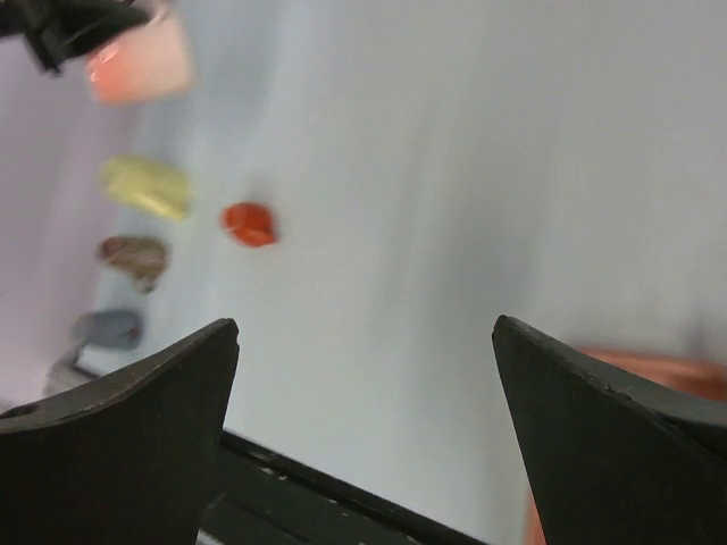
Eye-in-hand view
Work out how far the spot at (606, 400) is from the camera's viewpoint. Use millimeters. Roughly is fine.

80 mm

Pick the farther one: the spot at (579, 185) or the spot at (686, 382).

the spot at (579, 185)

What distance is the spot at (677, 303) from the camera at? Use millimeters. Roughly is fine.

416 mm

